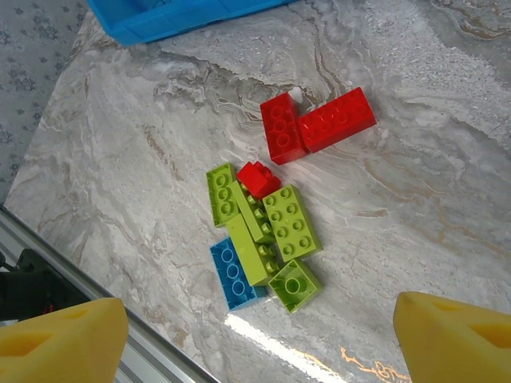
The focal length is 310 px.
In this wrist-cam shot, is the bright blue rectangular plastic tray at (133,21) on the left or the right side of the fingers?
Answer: Left
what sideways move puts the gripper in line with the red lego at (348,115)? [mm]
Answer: 80 millimeters right
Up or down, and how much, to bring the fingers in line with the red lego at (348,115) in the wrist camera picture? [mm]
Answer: 17 millimeters up
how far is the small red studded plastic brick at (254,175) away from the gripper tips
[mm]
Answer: 205 millimeters
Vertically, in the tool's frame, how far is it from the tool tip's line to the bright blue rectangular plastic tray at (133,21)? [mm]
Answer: 102 millimeters up
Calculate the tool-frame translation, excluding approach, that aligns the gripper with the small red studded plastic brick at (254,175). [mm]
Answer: 2 millimeters left, 39 millimeters down
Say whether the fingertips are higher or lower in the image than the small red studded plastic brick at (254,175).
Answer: Lower
